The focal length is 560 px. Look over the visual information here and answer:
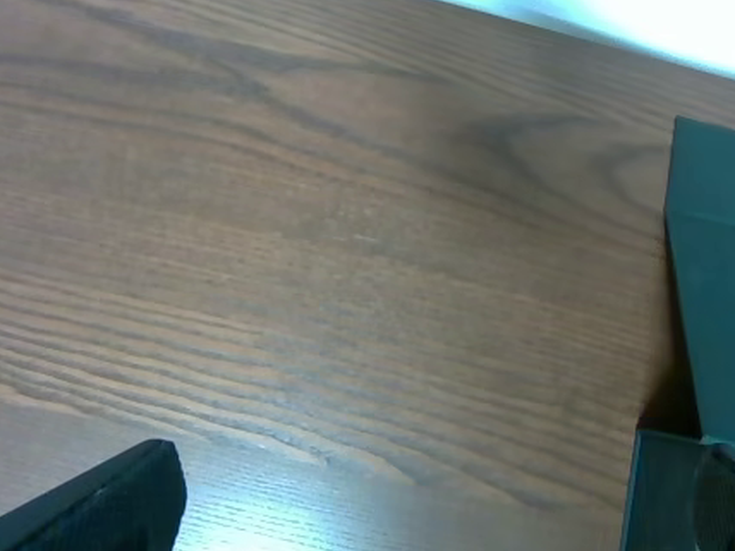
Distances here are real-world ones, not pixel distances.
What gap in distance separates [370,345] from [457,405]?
73 mm

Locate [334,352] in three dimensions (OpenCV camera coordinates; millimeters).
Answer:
(-22, 53, 386)

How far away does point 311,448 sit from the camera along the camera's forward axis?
1.234 feet

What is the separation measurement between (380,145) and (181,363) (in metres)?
0.204

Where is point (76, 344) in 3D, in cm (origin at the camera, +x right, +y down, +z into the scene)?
(-18.9, 4.5, 38.9)

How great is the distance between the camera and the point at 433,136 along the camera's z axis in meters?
0.411

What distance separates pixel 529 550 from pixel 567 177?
10.45 inches

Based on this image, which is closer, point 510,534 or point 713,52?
point 510,534

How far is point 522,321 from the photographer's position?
388 mm

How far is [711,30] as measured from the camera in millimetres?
393

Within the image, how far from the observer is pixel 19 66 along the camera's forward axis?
1.381 feet

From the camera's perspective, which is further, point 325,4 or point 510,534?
point 325,4

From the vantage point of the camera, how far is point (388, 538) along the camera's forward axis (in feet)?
1.203

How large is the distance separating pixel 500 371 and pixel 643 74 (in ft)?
0.857

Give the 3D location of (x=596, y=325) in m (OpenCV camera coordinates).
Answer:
(0.166, 0.036, 0.387)

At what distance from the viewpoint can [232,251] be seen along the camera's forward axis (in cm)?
39.8

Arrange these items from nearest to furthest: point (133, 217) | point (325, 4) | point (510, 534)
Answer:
point (510, 534), point (133, 217), point (325, 4)

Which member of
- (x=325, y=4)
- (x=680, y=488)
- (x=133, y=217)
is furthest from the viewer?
(x=325, y=4)

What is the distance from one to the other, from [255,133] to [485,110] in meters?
0.170

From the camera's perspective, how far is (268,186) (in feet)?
1.331

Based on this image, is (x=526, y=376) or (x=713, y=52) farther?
(x=713, y=52)

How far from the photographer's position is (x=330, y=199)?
0.404m

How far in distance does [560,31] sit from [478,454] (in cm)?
33.5
